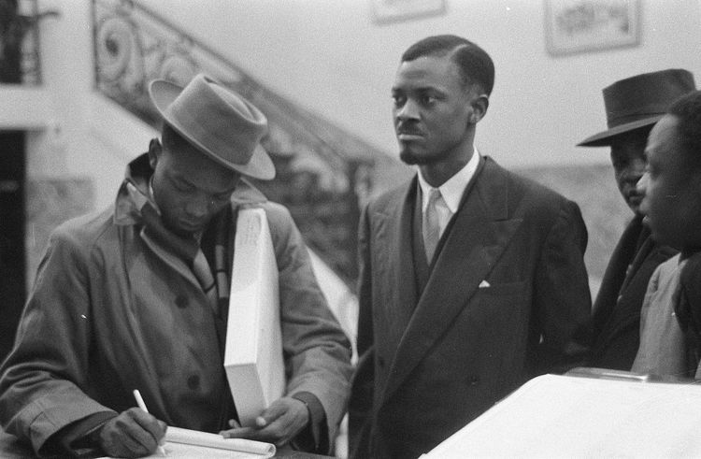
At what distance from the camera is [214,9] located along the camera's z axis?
5574mm

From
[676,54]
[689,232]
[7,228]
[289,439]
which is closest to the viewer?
[689,232]

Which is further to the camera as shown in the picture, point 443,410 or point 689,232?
point 443,410

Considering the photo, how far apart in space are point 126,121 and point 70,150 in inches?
30.3

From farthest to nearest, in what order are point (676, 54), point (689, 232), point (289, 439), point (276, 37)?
1. point (276, 37)
2. point (676, 54)
3. point (289, 439)
4. point (689, 232)

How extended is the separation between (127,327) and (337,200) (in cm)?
390

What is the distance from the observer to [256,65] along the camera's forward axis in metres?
5.49

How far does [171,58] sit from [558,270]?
162 inches

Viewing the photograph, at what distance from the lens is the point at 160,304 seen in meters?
1.64

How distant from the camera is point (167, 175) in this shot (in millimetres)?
1686

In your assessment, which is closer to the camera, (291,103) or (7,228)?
(7,228)

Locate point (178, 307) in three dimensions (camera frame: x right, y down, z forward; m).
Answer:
(-0.32, 0.15, 1.64)

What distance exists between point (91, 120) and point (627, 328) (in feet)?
12.1

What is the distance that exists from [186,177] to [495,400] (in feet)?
2.44

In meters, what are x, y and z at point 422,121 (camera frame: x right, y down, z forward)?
(0.14, -0.21, 1.72)

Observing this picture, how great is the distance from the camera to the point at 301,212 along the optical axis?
18.1ft

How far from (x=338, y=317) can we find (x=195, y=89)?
9.44 feet

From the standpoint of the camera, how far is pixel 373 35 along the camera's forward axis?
482 cm

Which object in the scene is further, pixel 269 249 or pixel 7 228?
pixel 7 228

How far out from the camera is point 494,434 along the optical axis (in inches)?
33.8

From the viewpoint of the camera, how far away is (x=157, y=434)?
138cm

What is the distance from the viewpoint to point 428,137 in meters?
1.73

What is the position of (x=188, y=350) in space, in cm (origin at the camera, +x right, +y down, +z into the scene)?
(-30, 23, 162)
